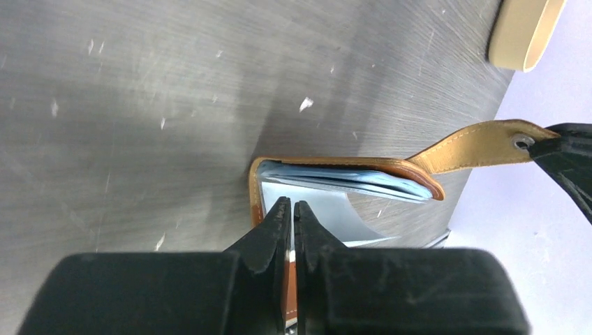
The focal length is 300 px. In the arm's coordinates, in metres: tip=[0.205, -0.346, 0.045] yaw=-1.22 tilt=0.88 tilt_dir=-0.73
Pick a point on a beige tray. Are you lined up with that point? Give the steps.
Beige tray: pixel (529, 17)
Going straight down, the gripper lands at: (260, 188)
Gap right in the picture: about 0.347 m
Gap up in the picture: about 0.076 m
Picture right, in the arm's axes = (cos(yaw), sin(yaw)) = (cos(-1.22), sin(-1.22)) = (0.344, -0.939)
Picture up, in the arm's axes = (-sin(yaw), cos(yaw)) = (0.939, 0.344)
Move = gap right * picture right + gap up * picture up = 0.347 * (0.344, -0.939) + 0.076 * (0.939, 0.344) = (0.191, -0.300) m
Goal = tip + move = (0.205, -0.346) + (0.191, -0.300) = (0.396, -0.646) m
Length of the move = sqrt(0.191^2 + (-0.300)^2) = 0.356 m
Lined up (within 0.02 m)? 0.356 >= 0.02, so no
